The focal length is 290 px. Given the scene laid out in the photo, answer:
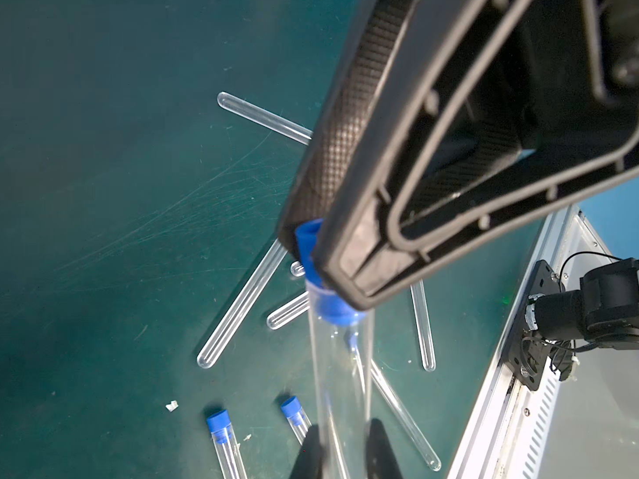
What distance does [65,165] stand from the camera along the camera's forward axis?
0.781 ft

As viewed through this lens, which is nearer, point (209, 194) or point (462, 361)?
point (209, 194)

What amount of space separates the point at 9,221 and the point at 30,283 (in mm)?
43

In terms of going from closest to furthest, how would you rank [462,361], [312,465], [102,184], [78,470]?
[312,465] → [78,470] → [102,184] → [462,361]

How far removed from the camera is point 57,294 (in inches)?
8.48

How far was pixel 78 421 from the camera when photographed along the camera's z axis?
0.662 ft

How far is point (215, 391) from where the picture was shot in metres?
0.23

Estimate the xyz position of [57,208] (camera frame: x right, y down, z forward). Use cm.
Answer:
(-18.7, -2.1, 22.9)

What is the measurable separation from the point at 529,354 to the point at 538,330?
0.03 meters

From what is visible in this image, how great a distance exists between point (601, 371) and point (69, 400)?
688 millimetres

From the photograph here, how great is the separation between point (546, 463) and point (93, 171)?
1.898ft

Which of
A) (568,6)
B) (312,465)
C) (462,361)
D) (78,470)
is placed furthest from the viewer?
(462,361)

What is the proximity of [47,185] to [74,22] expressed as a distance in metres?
0.14

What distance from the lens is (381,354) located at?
299mm

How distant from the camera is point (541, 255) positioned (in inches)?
17.96

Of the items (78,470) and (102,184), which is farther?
(102,184)

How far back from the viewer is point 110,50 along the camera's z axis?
0.897ft

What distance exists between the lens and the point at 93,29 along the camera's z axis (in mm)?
272

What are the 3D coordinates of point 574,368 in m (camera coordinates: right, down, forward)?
(0.398, 0.187, 0.417)

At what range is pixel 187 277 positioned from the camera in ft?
0.81

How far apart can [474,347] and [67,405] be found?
1.283 ft

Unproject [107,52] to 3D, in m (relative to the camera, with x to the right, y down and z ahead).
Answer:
(-0.178, -0.148, 0.272)

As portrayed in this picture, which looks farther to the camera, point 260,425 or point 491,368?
point 491,368
